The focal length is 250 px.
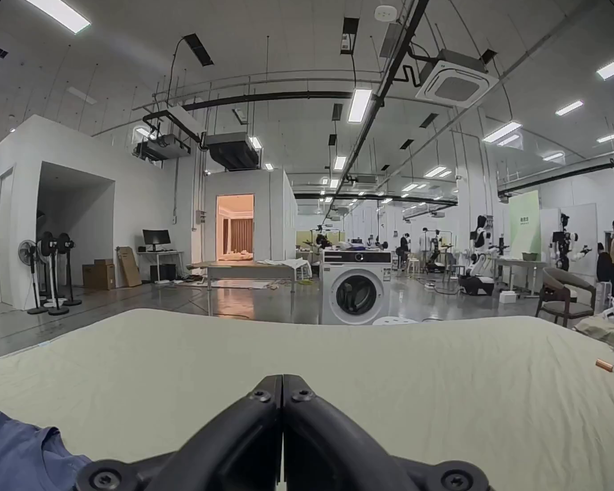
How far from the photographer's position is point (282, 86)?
583.3cm

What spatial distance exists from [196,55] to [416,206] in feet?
26.076

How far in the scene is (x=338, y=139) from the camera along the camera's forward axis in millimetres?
9137

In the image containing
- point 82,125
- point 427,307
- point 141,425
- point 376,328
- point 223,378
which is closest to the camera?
point 141,425

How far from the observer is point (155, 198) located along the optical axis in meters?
5.871

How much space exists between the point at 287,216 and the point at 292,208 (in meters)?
0.666

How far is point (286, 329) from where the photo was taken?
35.53 inches

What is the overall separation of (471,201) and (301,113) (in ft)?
19.282

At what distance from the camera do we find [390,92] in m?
6.193

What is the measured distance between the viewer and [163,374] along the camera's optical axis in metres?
0.484

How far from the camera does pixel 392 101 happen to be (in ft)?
22.048

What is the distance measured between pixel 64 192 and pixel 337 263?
658.3 cm

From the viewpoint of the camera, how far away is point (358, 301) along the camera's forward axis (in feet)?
7.517

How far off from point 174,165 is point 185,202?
3.806 feet

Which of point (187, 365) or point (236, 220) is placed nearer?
point (187, 365)

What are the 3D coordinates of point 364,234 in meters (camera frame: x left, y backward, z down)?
(-1.933, -8.340, -0.379)

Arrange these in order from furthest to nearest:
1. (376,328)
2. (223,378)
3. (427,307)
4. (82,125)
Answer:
1. (82,125)
2. (427,307)
3. (376,328)
4. (223,378)

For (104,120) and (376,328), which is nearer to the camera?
(376,328)

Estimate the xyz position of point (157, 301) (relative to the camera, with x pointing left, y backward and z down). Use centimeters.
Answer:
(245.0, -359.8, 89.6)

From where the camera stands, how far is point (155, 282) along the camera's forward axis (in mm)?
5227

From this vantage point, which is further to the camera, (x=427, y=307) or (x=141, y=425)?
(x=427, y=307)

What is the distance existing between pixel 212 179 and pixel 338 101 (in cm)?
451.4

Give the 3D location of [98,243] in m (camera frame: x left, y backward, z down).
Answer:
(4.522, -4.256, -0.136)
